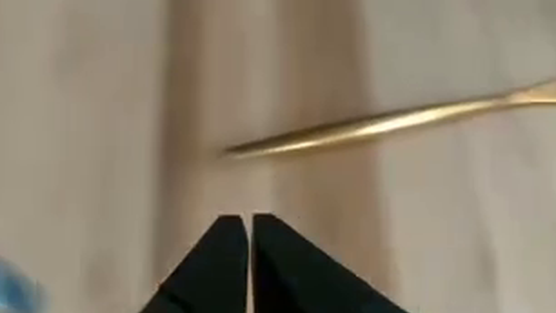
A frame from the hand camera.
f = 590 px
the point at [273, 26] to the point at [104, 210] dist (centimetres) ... 10.4
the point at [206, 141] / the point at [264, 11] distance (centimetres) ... 6.6
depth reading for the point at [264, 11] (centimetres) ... 24.1
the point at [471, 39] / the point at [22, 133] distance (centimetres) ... 20.1
